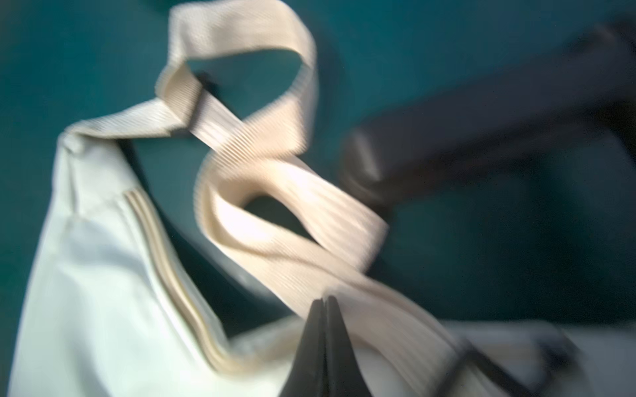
- What's the z-distance of the point at (368,165) from the camera?
(a) 0.136m
(b) 0.092m
- b
- Would you say the point at (158,277) lies more than 0.3m from where the camera is?
(a) Yes
(b) No
- b
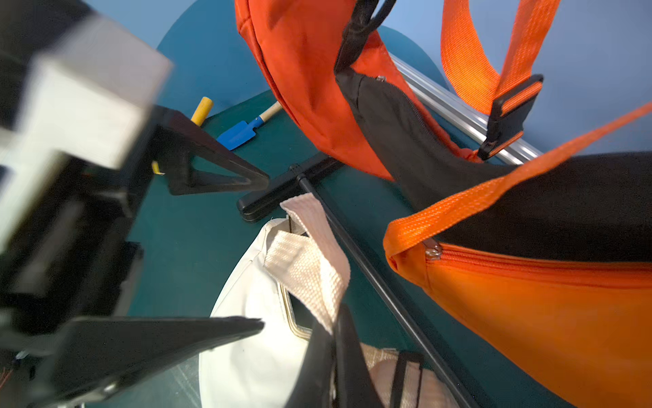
- What's the z-distance of the point at (148,393) from the camera?
(a) 1.348m
(b) 0.288m
(c) 0.623m
(d) 0.133m
- b
- Would you say the point at (520,86) lies more than 0.4m from where the camera is?
(a) No
(b) Yes
- a
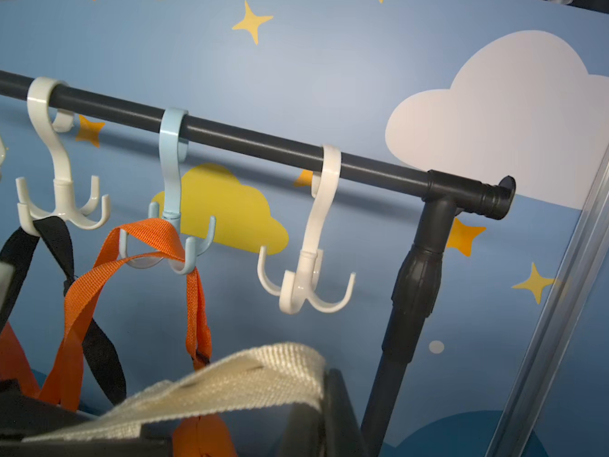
- What's the z-distance of the point at (494,349) from the camera?
(a) 5.247m
(b) 0.532m
(c) 1.142m
(d) 2.447m
- b
- Would you say the point at (184,75) lies more than 0.91m from where the camera is?
(a) Yes
(b) No
- b
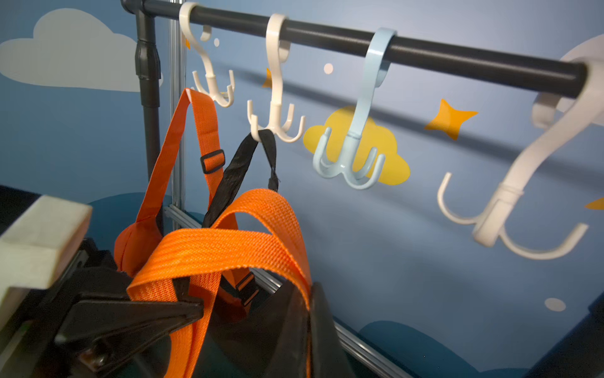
- What's the z-distance of the point at (81,209) from the camera?
(a) 0.067m
(b) 0.121m
- b
- Would you say the point at (154,63) lies more than 0.2m from where the camera is?
(a) Yes
(b) No
- a
